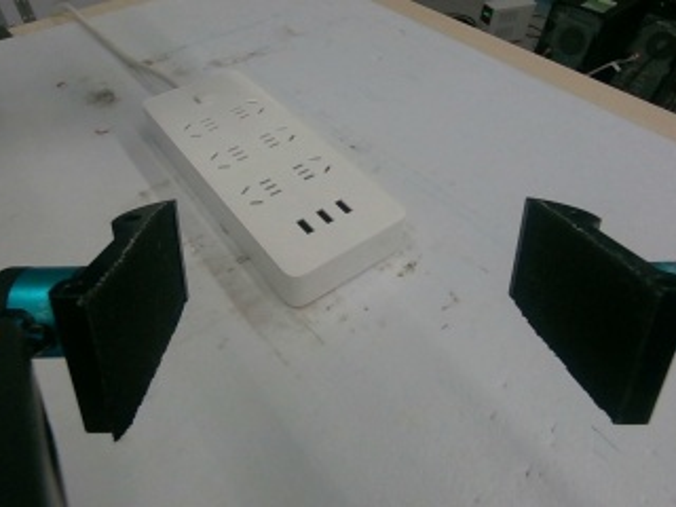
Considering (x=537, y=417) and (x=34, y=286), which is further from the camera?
(x=537, y=417)

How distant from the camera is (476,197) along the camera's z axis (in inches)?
13.07

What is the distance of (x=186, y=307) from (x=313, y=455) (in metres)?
0.11

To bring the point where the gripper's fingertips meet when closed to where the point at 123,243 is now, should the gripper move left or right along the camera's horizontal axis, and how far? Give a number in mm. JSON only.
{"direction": "left", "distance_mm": 43}

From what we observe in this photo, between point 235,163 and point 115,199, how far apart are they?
95 mm

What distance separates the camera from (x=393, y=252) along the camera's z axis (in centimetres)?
29.1

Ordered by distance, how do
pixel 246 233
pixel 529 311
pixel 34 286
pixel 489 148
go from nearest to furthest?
pixel 34 286
pixel 529 311
pixel 246 233
pixel 489 148

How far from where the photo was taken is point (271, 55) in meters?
0.46

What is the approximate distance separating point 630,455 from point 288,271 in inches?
7.28

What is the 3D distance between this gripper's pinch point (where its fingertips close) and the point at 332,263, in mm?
141

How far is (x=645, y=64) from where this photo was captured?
1438mm

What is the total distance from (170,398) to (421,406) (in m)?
0.13

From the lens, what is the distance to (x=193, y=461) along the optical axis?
209 mm

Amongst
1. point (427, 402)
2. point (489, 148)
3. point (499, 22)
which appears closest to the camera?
point (427, 402)

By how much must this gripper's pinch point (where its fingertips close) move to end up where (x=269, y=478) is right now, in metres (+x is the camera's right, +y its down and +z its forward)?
(-0.034, 0.096, 0.093)

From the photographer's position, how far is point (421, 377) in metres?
0.24

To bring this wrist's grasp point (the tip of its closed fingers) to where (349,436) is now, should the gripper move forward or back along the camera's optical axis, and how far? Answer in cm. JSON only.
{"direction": "forward", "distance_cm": 10.7}

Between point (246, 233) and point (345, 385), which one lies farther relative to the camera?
point (246, 233)

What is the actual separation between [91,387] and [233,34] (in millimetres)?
496

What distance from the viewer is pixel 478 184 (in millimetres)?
341

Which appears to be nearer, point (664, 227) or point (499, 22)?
point (664, 227)

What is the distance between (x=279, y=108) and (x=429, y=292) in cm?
17.9

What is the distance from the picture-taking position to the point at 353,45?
0.48 meters

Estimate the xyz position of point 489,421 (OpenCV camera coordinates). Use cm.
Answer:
(7.3, 8.2, 22.8)

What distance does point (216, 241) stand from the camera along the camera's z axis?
0.29 meters

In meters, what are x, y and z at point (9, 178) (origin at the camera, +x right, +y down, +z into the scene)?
(-0.247, -0.057, 0.330)

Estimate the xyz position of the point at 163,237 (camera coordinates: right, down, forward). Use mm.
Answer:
(-39, -4, 100)
